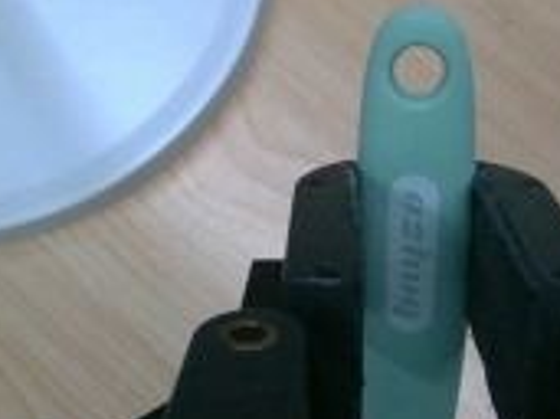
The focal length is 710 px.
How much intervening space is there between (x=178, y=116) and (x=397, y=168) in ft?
0.51

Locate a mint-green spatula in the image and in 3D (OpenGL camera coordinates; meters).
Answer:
(414, 132), at (0.018, 0.010, -0.095)

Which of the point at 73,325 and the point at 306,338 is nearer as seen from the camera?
the point at 306,338

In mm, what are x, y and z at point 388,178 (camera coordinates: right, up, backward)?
(15, 4, -99)

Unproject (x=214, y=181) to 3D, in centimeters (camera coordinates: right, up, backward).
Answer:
(-2.1, 1.0, -24.5)

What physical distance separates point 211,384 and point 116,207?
0.19m

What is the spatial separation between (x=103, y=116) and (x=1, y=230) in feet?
0.16

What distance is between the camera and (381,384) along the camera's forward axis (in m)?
0.12

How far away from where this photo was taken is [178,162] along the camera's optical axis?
24.8 cm

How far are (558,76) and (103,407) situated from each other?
0.617ft

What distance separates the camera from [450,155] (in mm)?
96

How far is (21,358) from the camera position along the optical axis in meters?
0.23

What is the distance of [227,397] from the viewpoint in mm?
63

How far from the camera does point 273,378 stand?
0.215ft

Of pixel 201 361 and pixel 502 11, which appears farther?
pixel 502 11

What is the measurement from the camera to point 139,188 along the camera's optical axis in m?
0.24

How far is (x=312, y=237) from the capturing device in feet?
0.28

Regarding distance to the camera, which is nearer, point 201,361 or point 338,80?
point 201,361
